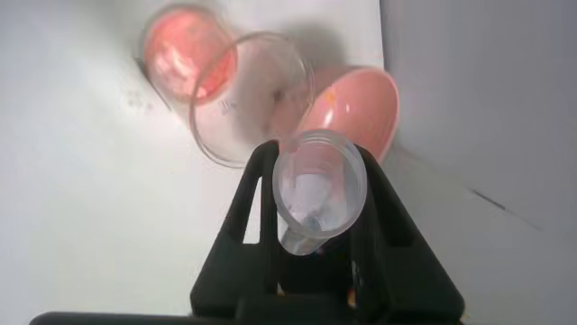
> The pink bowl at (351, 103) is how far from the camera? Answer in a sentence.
The depth of the pink bowl at (351, 103) is 33.3 cm.
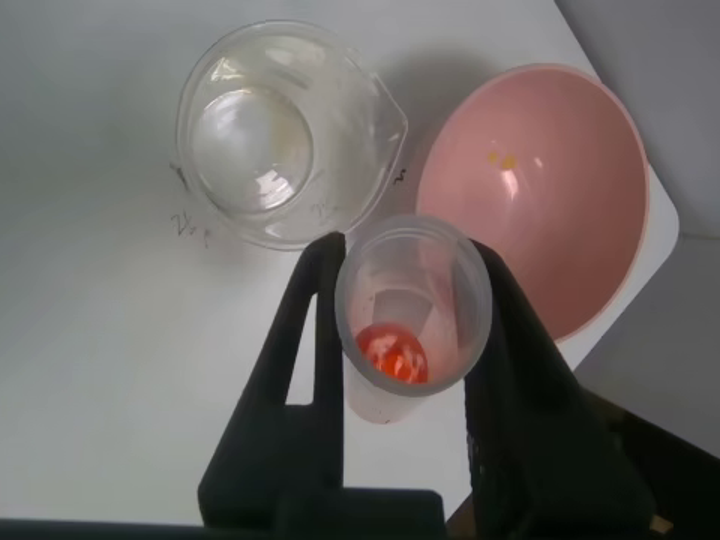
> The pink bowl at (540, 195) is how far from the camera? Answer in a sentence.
The depth of the pink bowl at (540, 195) is 31.9 cm.
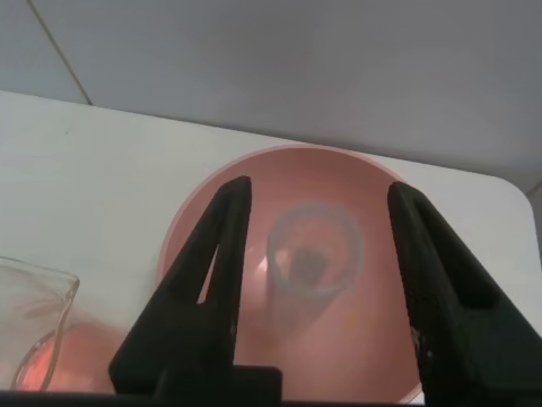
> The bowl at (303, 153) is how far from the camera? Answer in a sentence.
The depth of the bowl at (303, 153) is 22.2 cm.
